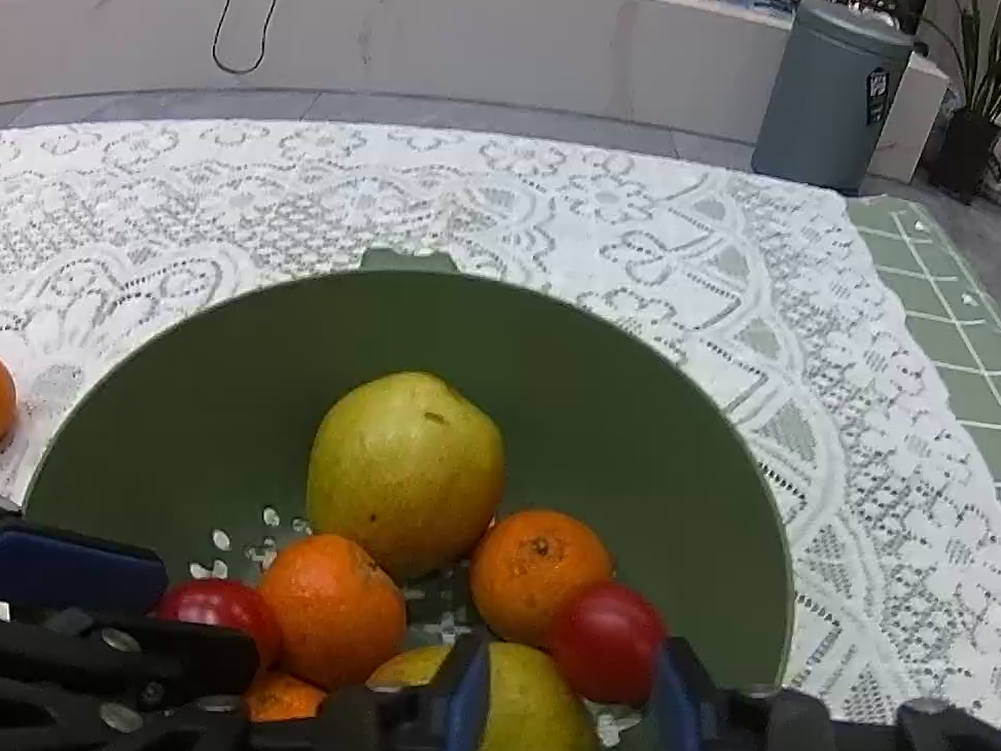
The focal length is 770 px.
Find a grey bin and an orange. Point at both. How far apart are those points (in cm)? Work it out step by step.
Grey bin: at (845, 60), depth ≈ 127.3 cm
Orange: at (536, 557), depth ≈ 23.3 cm
Gap in the image plane ≈ 97.8 cm
Depth gap = 127.3 - 23.3 = 104.0 cm
Distance = √(gap in the image plane² + depth gap²) = √(97.8² + 104.0²) = 142.8 cm
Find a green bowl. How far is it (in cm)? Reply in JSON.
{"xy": [187, 444], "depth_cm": 22.5}
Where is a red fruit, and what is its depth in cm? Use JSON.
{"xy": [227, 603], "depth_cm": 18.3}
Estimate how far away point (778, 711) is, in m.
0.10
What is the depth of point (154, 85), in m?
1.46
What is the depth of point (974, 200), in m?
1.76
